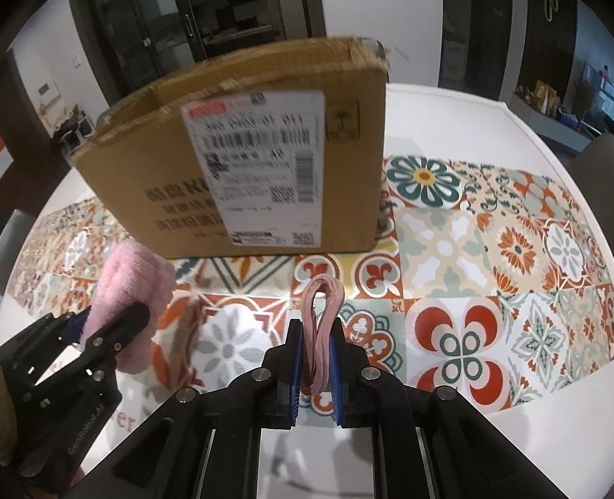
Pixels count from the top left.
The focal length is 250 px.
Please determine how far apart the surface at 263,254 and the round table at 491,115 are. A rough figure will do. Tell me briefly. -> Approximately 51 cm.
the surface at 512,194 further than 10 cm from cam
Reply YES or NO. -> YES
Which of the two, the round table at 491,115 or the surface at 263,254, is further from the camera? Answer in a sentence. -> I think the round table at 491,115.
